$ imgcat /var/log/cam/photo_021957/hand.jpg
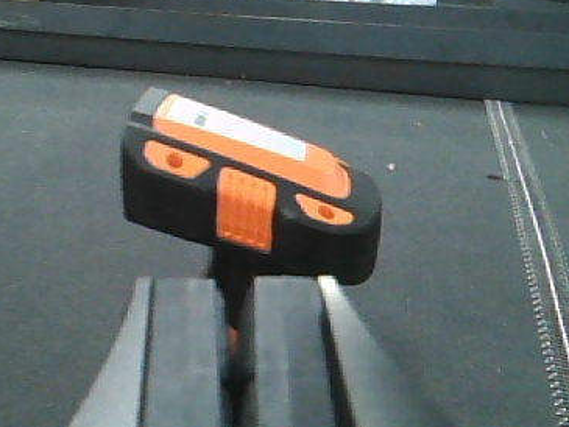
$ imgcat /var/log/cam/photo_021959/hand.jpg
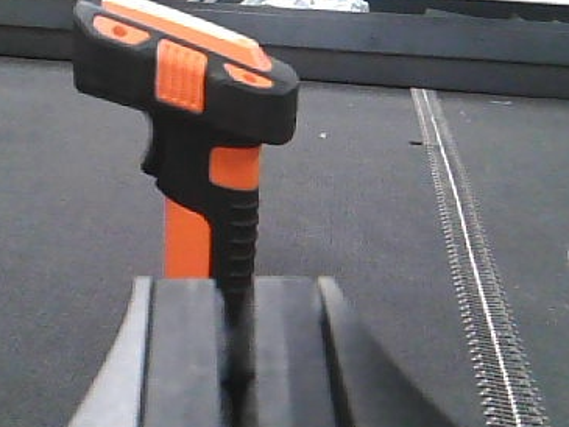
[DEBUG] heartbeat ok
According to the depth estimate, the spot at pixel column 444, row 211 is 0.595 metres from the camera.
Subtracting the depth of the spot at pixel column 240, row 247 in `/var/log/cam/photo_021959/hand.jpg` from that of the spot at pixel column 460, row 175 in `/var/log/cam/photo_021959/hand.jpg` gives 0.297 metres.
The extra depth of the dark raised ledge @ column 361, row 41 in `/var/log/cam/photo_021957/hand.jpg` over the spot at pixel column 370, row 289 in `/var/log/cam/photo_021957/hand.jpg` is 0.342 metres.
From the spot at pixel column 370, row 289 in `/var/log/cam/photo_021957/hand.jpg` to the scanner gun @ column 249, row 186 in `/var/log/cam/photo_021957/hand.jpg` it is 0.255 metres.
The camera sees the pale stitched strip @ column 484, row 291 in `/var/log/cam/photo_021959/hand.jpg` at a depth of 0.488 metres.
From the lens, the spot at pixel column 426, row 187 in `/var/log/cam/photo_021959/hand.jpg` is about 0.640 metres away.
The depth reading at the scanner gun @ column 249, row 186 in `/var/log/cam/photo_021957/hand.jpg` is 0.285 metres.
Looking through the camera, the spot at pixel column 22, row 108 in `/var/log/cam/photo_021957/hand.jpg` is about 0.801 metres away.
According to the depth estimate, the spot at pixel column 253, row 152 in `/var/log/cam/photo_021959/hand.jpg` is 0.357 metres from the camera.
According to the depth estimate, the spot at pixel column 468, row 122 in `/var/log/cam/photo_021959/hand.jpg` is 0.812 metres from the camera.
